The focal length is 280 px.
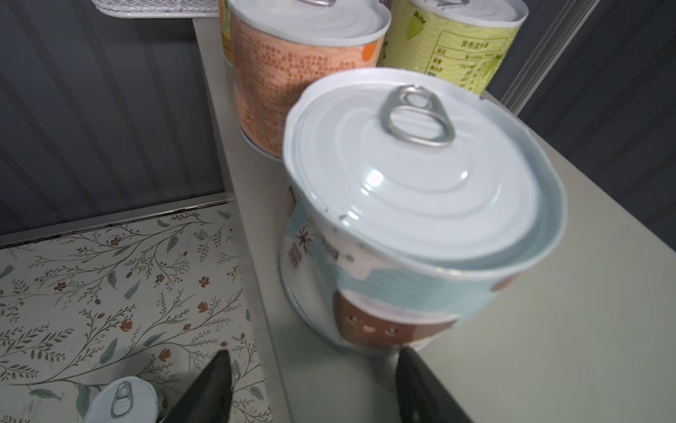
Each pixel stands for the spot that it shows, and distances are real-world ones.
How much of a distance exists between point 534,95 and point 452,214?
0.804 meters

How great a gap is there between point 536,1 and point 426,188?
2.256 feet

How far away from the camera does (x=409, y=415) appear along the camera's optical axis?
0.086 meters

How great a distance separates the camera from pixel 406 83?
105 millimetres

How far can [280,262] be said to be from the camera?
11.7 cm

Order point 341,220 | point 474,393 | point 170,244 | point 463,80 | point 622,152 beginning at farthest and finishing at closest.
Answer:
point 622,152 > point 170,244 > point 463,80 > point 474,393 > point 341,220

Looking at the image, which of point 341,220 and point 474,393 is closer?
point 341,220

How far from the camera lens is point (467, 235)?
0.070 m

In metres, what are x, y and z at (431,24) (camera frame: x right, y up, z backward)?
(0.049, 0.094, -0.154)

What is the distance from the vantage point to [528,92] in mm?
703

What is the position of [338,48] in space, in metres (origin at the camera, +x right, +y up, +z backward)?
(0.000, 0.061, -0.112)

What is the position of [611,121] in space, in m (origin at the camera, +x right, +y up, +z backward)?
(0.522, 0.163, -0.588)

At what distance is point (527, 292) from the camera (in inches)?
5.30

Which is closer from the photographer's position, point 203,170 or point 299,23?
point 299,23

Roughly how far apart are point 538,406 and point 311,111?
12.3 centimetres

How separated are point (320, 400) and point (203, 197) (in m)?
0.543

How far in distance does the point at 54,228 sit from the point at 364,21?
2.048 ft

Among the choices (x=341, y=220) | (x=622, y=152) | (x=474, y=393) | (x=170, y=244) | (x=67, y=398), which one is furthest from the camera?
(x=622, y=152)

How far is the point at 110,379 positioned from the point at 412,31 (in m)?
0.500

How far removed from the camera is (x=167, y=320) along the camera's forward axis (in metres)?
0.411

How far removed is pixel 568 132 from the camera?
658 mm

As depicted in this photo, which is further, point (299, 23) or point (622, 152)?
point (622, 152)

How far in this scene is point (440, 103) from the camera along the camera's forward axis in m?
0.100
